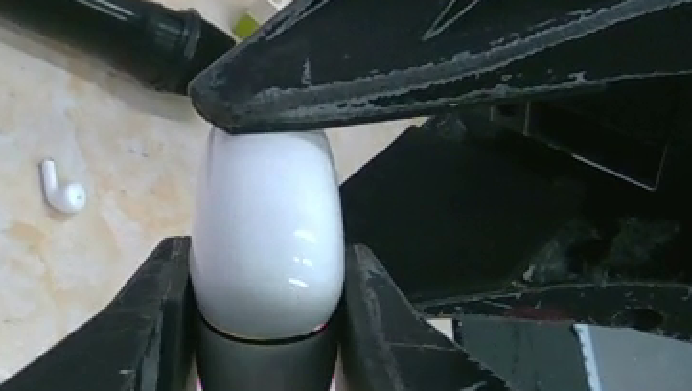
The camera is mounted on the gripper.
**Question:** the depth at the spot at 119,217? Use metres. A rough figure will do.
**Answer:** 0.42 metres

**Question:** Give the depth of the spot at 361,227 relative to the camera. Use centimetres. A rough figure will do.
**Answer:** 17 centimetres

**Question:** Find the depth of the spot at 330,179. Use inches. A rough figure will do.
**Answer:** 5 inches

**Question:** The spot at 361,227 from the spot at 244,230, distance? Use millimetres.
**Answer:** 62 millimetres

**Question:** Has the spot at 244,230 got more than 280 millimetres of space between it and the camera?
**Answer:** no

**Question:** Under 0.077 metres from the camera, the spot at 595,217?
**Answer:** no

